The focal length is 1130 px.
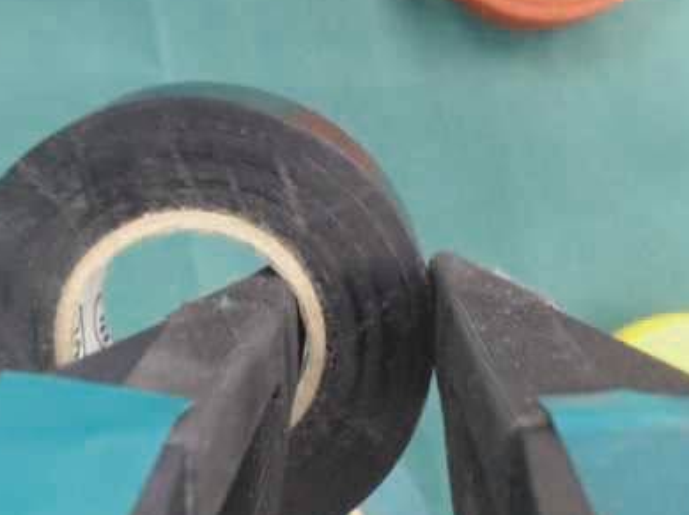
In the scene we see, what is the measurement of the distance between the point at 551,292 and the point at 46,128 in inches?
6.00

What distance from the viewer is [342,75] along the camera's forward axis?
0.323m

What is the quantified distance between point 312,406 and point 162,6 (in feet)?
0.649

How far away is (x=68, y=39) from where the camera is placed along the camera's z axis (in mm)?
318

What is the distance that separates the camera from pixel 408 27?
12.74 inches

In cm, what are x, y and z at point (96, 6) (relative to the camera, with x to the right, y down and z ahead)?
(-7.0, -7.1, 31.8)

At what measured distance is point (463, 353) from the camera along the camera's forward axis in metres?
0.118

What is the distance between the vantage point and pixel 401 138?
32.5 cm

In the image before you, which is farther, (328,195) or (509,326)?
(328,195)

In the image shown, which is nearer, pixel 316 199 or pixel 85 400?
pixel 85 400

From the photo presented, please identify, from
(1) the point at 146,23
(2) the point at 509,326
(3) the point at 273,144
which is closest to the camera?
(2) the point at 509,326

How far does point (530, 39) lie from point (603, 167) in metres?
0.043

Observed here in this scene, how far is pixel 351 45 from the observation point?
0.323 meters

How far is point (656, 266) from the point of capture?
331 millimetres

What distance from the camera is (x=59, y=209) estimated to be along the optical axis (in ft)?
0.463

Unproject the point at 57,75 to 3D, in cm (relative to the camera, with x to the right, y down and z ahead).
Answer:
(-8.1, -5.1, 31.8)

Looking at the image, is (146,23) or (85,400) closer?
(85,400)

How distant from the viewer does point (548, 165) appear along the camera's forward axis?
1.075 feet

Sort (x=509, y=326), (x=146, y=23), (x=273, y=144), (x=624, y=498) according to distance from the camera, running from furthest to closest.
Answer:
(x=146, y=23) → (x=273, y=144) → (x=509, y=326) → (x=624, y=498)

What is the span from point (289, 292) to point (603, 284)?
0.202 meters

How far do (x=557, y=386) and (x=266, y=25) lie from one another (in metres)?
0.241

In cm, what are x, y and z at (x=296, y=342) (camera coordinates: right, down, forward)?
(-0.6, 1.1, 14.3)

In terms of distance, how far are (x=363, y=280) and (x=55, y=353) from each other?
41 mm
